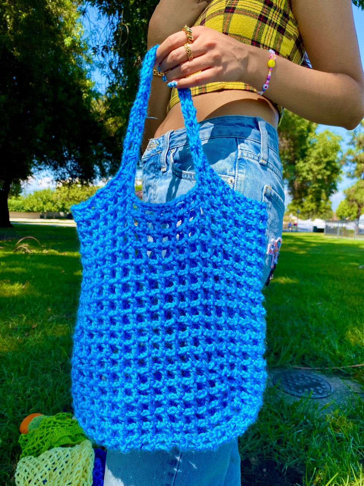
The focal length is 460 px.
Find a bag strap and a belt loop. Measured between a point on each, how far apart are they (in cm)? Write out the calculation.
Bag strap: at (139, 124), depth ≈ 66.5 cm
Belt loop: at (263, 142), depth ≈ 72.7 cm
Offset across the image ≈ 18.8 cm
Depth offset = 72.7 − 66.5 = 6.2 cm
Total distance = √(offset across the image² + depth offset²) = √(18.8² + 6.2²) = 19.8 cm
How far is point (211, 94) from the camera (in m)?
0.777
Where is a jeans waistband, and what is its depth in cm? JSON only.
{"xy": [220, 130], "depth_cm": 72.1}
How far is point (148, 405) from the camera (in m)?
0.617
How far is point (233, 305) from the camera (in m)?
0.651
